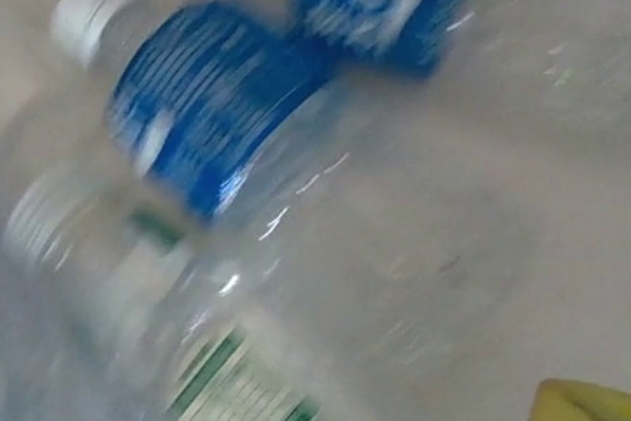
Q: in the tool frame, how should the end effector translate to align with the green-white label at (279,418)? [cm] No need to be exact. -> right 2 and down 7
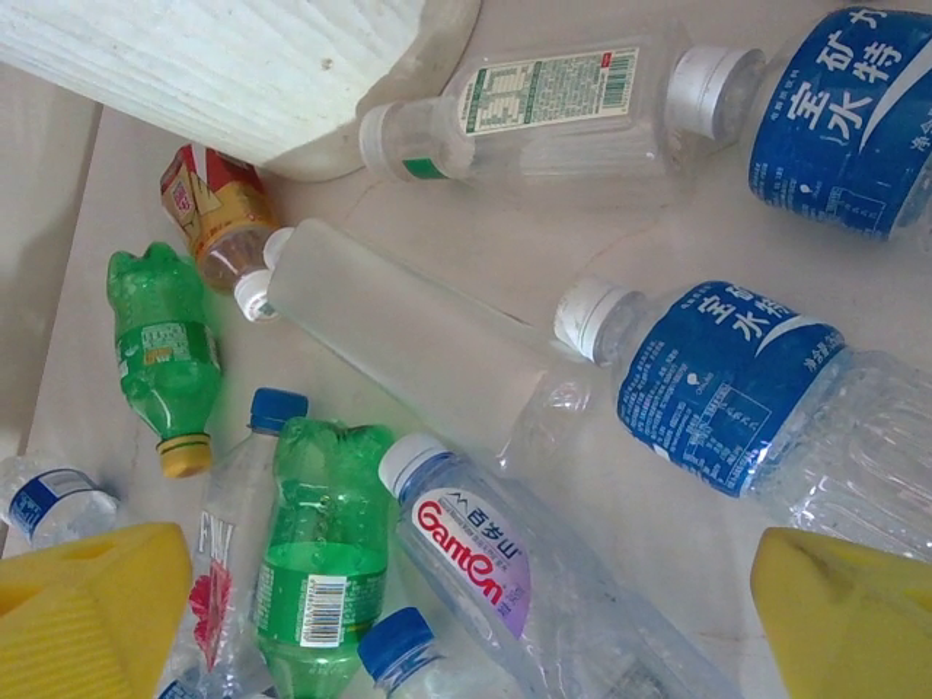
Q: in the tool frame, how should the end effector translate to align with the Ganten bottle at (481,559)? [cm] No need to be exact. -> right 0 and down 9
